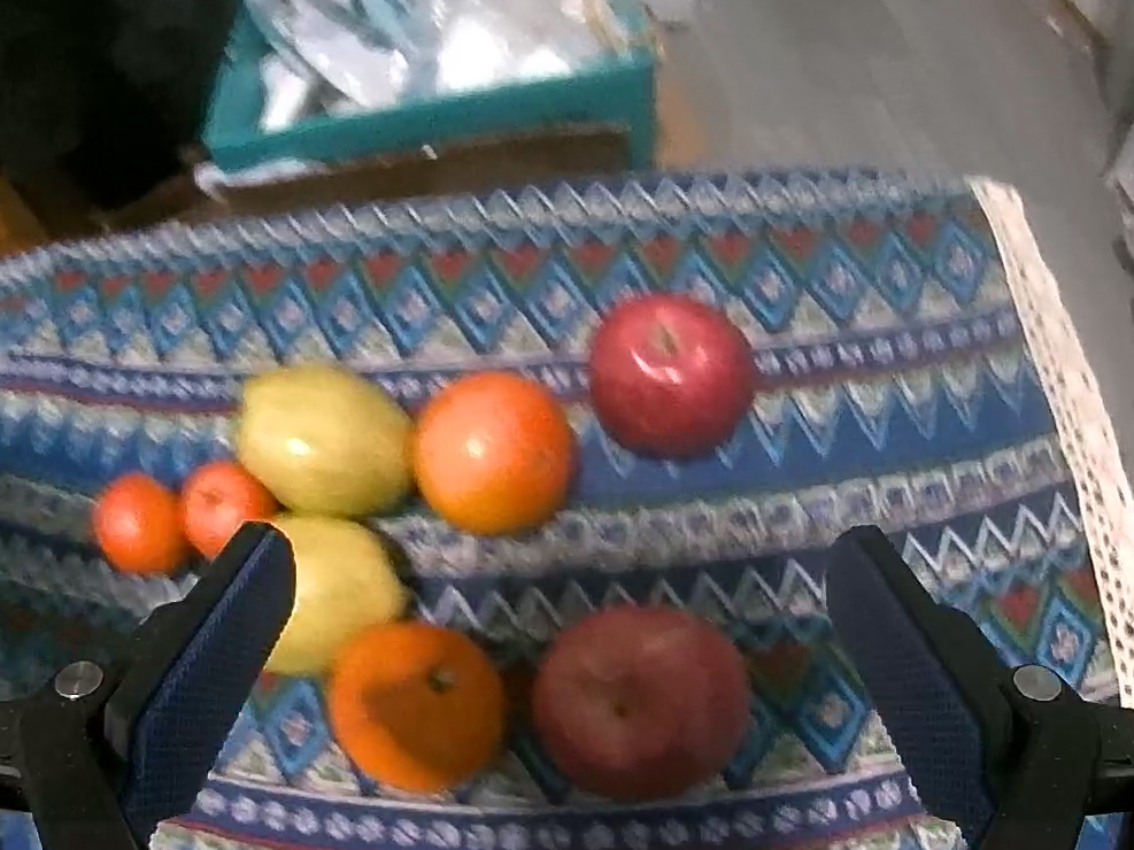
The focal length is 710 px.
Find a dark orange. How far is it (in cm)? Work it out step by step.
Position in the image: (493, 442)
Edge pixels: (413, 454), (576, 454)
Size in pixels = 576 - 413 = 163 px
Actual size ~ 6.4 cm
Depth = focal length * actual size / size in pixels = 710 * 6.4 / 163 = 27.9 cm
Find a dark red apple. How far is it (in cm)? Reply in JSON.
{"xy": [640, 702], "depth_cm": 20.2}
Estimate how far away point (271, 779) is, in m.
0.233
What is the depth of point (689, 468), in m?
0.310
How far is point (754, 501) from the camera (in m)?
0.296
